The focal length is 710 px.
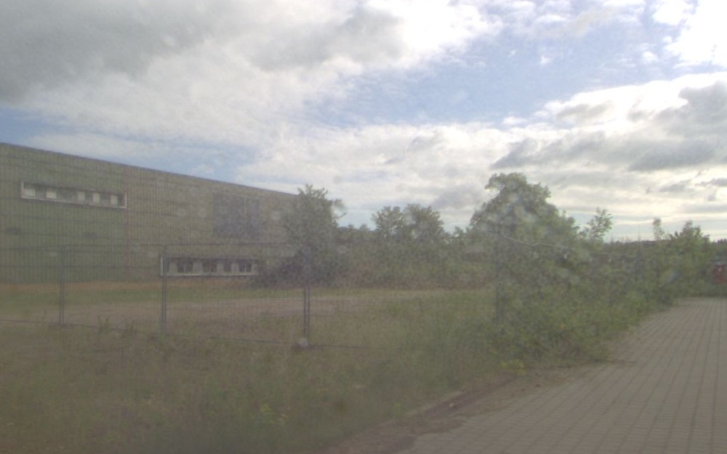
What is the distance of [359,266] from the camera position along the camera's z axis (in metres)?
58.1

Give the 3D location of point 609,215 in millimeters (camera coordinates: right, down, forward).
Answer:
(4873, -196, 15039)

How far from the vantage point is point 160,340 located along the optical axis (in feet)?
41.0

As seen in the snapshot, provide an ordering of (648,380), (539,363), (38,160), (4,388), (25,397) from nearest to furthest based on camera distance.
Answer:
(25,397) → (4,388) → (648,380) → (539,363) → (38,160)

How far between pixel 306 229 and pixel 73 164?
19.1 m

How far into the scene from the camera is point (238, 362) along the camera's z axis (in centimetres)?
1118

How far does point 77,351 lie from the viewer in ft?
40.5

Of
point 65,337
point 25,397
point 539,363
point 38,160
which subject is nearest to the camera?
point 25,397

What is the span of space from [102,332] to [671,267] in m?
24.5

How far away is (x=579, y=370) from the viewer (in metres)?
10.8

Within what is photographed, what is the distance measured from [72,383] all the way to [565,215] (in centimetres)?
7388

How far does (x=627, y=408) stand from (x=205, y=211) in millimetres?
64852

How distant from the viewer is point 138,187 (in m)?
61.2

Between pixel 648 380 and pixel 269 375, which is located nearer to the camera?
pixel 269 375

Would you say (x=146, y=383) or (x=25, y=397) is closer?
(x=25, y=397)

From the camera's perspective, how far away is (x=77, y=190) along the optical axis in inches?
2169

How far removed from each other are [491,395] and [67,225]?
51700 millimetres

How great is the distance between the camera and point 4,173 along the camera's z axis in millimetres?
48802

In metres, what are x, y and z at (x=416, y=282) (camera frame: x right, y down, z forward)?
(4.02, 4.14, 56.08)

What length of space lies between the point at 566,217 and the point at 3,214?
55650 millimetres

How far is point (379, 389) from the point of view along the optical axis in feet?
26.8

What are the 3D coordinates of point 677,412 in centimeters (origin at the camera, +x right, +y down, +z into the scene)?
(319, 184, 764)
